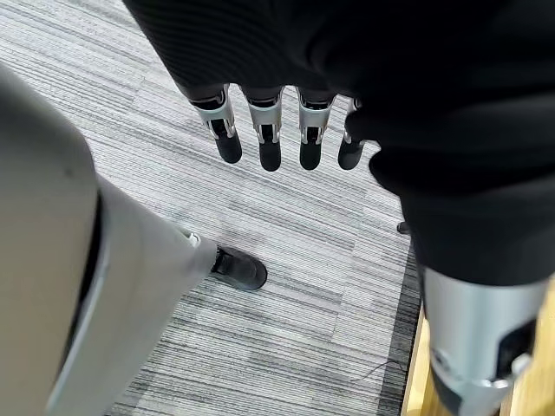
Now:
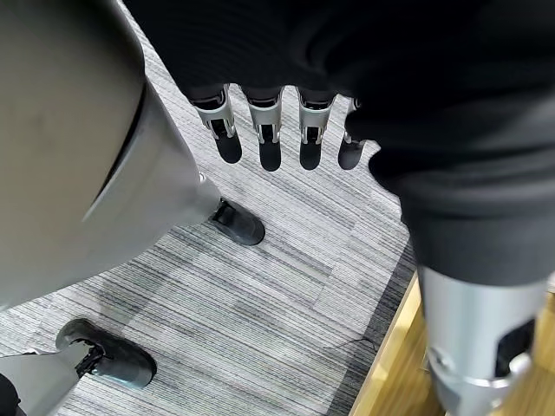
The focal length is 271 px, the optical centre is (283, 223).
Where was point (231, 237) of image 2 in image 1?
[232, 284]
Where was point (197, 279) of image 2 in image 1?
[204, 338]
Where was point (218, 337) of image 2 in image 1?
[239, 397]
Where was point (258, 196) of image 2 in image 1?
[253, 236]
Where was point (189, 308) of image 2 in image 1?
[202, 372]
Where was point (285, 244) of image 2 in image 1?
[290, 280]
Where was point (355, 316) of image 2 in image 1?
[376, 339]
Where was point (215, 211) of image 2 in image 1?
[213, 264]
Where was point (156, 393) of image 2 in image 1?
out of view
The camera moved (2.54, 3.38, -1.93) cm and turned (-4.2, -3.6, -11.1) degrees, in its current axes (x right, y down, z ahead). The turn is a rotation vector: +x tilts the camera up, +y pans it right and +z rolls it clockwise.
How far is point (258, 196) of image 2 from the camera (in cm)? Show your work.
In image 1: (253, 236)
Lens distortion: small
Without the rotation = (253, 236) rotated by (4.2, 3.6, 11.1) degrees = (270, 212)
Parallax in y = 212 - 196 = 16 px
Pixels from centre = 212 - 223 = -11 px
Depth = (focal length * move down - pixels from centre * move ahead) / parallax = (271 * 3.38 - (-11) * (-1.93)) / 16 = (915.98 - 21.23) / 16 = 894.75 / 16 = 55.9 cm
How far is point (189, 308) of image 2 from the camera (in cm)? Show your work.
In image 1: (202, 372)
Lens distortion: small
Without the rotation = (202, 372) rotated by (4.2, 3.6, 11.1) degrees = (199, 329)
Parallax in y = 329 - 308 = 21 px
Pixels from centre = 329 - 223 = 106 px
Depth = (focal length * move down - pixels from centre * move ahead) / parallax = (271 * 3.38 - 106 * (-1.93)) / 21 = (915.98 - (-204.58)) / 21 = 1120.56 / 21 = 53.4 cm
